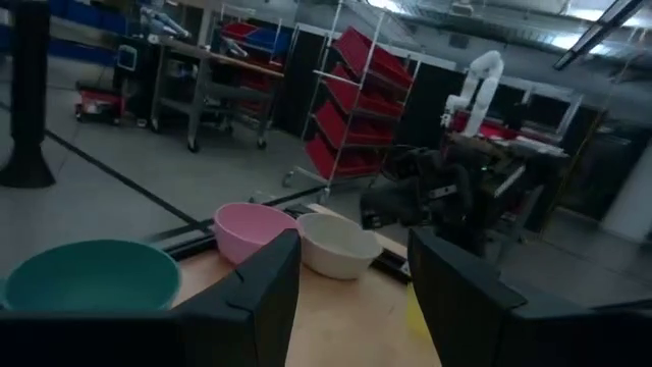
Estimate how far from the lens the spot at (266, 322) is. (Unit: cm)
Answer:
6.6 cm
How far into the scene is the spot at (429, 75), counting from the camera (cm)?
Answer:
379.4 cm
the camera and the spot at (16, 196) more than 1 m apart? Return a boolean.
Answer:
True
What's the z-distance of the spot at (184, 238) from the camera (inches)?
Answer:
75.1 in
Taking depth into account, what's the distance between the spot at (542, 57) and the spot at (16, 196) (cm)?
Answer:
512.0 cm
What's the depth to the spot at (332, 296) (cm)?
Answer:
54.7 cm
